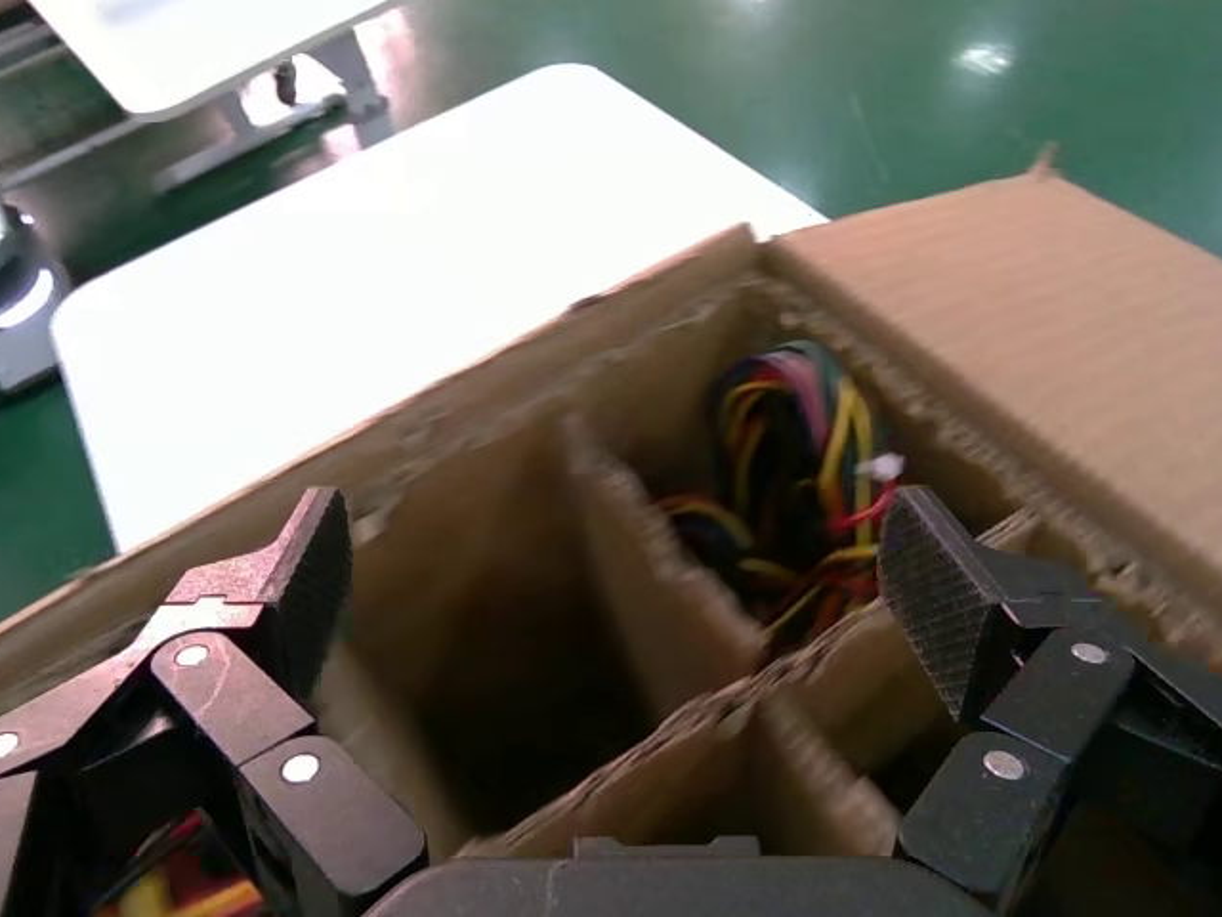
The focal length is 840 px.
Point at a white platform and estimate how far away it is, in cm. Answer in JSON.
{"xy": [233, 358], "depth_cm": 68.6}
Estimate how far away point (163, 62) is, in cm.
102.4
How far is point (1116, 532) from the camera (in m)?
0.187
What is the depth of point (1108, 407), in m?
0.205
